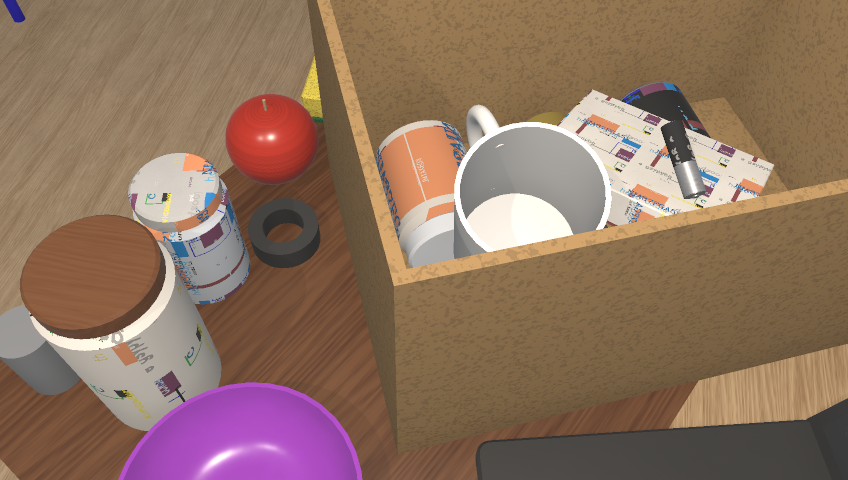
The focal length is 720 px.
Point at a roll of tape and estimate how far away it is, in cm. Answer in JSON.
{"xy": [279, 216], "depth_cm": 57.4}
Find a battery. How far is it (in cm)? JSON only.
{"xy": [683, 159], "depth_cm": 45.8}
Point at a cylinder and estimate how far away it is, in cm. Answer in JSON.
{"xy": [33, 354], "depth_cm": 45.2}
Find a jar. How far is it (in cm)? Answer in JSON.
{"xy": [120, 317], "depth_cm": 36.8}
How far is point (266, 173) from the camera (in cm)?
56.6
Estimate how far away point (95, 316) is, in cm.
36.5
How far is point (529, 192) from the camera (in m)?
0.495
